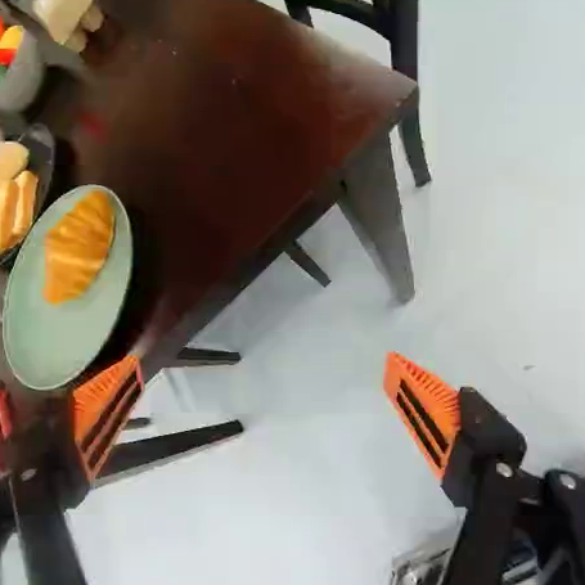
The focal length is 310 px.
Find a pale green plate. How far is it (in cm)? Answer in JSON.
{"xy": [52, 329], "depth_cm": 37.2}
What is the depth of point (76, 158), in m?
0.450
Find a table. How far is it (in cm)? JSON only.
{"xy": [223, 121], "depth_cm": 31.6}
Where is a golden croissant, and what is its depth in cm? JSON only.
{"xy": [77, 248], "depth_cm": 32.6}
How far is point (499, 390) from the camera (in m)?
0.694
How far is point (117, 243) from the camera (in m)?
0.342
